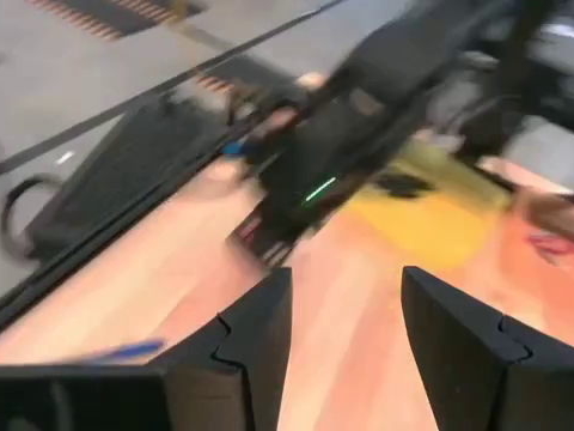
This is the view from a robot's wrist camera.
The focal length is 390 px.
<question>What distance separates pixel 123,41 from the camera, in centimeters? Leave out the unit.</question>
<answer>258.6</answer>
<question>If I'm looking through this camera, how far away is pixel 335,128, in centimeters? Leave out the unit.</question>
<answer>29.2</answer>
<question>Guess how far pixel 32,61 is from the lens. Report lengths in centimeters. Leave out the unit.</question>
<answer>223.1</answer>
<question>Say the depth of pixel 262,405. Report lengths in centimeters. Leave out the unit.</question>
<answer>7.0</answer>
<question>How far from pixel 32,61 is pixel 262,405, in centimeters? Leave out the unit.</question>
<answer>271.9</answer>
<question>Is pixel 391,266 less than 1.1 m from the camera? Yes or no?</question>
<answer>Yes.</answer>
